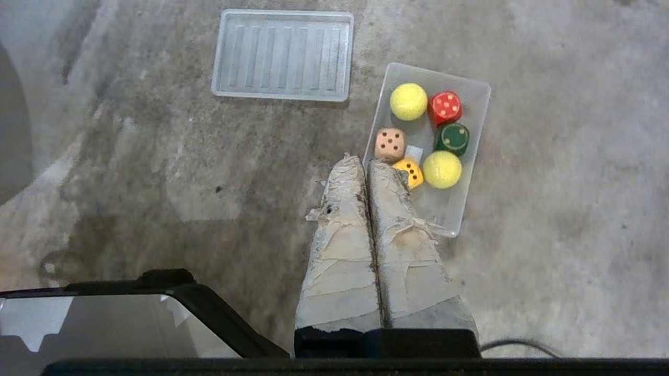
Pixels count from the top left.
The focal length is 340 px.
Please check if the red die at (445,108)'s width goes beyond 10cm. Return a boolean.
false
Please check if the tennis ball at (407,97)'s width goes beyond 13cm. Return a boolean.
false
how far apart the red die at (445,108) and the tennis ball at (407,97)
Tell me briefly.
It's about 6.9cm.
